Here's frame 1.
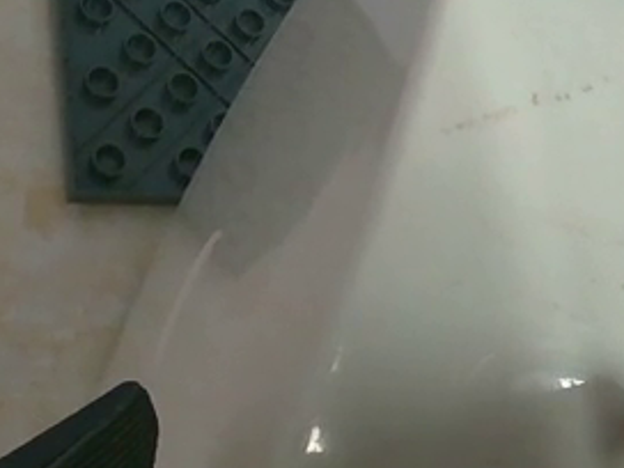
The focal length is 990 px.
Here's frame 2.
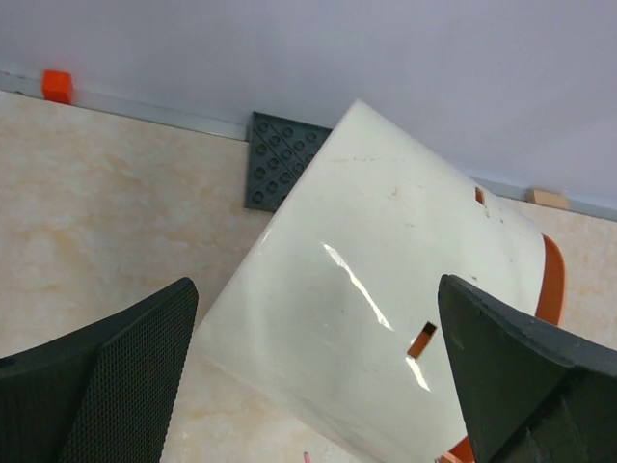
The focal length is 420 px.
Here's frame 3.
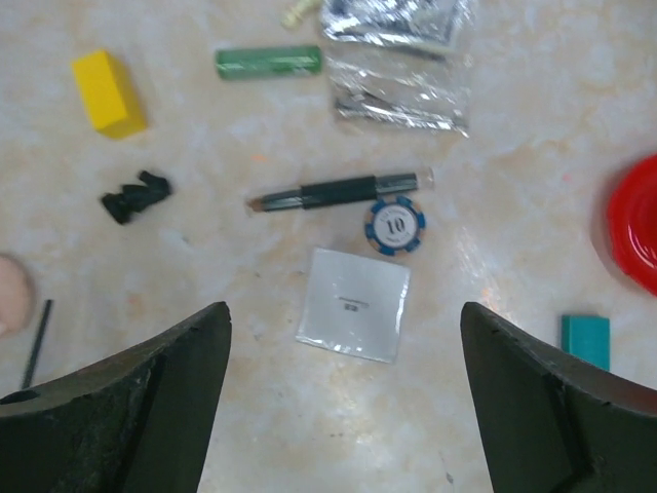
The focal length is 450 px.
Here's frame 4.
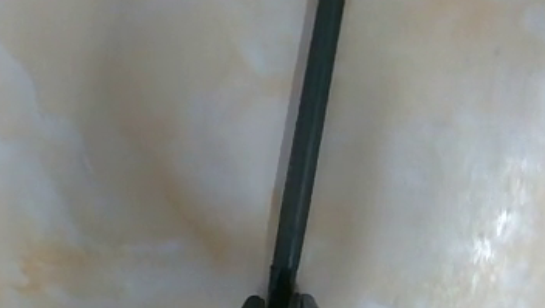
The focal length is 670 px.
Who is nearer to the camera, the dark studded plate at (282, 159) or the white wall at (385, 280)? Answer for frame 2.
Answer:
the white wall
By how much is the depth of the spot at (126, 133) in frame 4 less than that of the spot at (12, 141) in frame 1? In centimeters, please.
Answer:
24 cm
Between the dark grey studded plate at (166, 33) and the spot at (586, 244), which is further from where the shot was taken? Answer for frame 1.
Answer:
the dark grey studded plate at (166, 33)
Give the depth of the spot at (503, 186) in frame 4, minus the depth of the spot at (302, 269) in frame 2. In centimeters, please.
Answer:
-8 cm
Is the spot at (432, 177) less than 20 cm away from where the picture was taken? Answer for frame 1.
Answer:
yep
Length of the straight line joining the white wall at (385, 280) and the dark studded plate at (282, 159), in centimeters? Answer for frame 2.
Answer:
32 cm
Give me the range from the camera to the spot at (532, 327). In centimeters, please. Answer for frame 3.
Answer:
28 cm
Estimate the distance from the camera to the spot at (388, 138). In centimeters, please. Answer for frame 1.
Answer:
15 cm
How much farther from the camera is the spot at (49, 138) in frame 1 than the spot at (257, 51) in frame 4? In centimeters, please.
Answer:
25 cm
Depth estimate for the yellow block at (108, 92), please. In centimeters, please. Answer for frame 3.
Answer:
30 cm
